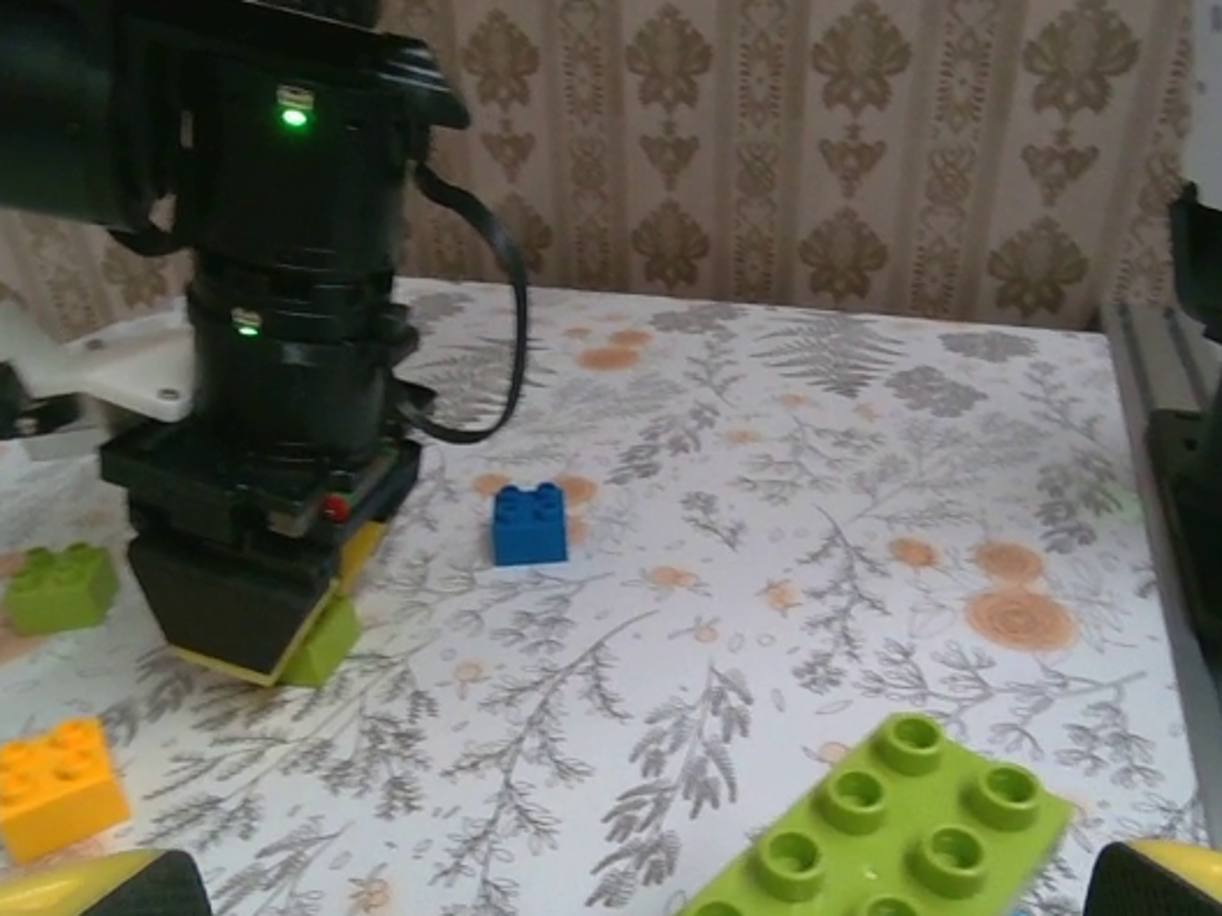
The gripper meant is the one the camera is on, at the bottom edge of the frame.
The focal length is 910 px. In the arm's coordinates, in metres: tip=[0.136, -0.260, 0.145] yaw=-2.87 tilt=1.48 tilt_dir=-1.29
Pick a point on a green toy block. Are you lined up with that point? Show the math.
Green toy block: pixel (863, 893)
Where the gripper would land if it went straight down: below the image
Error right in the image ~ 0.030 m
Error up in the image ~ 0.021 m
Image right, in the arm's axes = (cos(yaw), sin(yaw)) = (cos(-2.87), sin(-2.87)) = (-0.963, -0.268)
Image up, in the arm's axes = (-sin(yaw), cos(yaw)) = (0.268, -0.963)
Move = error right * image right + error up * image up = 0.030 * (-0.963, -0.268) + 0.021 * (0.268, -0.963) = (-0.023, -0.028) m
New position = tip + move = (0.136, -0.260) + (-0.023, -0.028) = (0.113, -0.288) m
Distance to move = sqrt((-0.023)**2 + (-0.028)**2) = 0.036 m
Lined up (within 0.02 m)? 0.036 >= 0.02, so no
